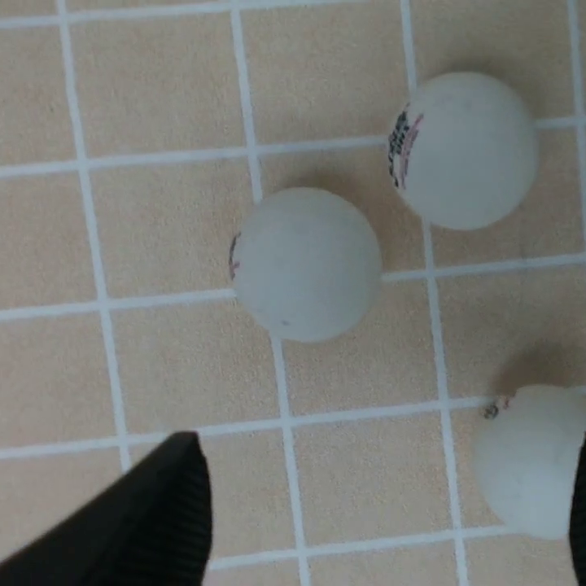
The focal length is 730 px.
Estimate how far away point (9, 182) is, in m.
0.208
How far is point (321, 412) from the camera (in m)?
0.217
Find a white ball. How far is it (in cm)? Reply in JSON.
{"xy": [462, 139], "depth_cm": 17.7}
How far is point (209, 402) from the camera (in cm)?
21.5
